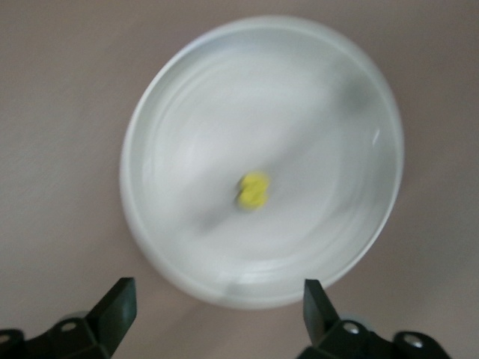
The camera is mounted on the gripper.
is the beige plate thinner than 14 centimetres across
No.
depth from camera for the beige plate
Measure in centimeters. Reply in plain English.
Its depth is about 20.4 centimetres.
